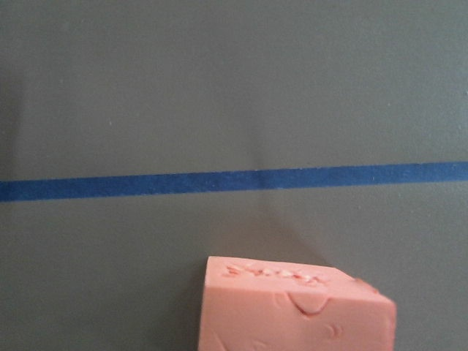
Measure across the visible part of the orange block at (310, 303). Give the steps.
Real span ≈ 7.1 cm
Edges: (202, 303), (394, 303)
Span in pixels = 394 − 202 = 192 px
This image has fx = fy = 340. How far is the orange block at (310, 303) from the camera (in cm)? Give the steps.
Depth = focal length × real span / span in pixels = 340 × 7.1 / 192 = 12.6 cm
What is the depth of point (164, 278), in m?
0.164
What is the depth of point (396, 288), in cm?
17.1
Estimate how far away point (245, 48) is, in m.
0.175
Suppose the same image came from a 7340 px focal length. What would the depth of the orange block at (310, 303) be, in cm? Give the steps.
Depth = focal length × real span / span in pixels = 7340 × 7.1 / 192 = 271.4 cm
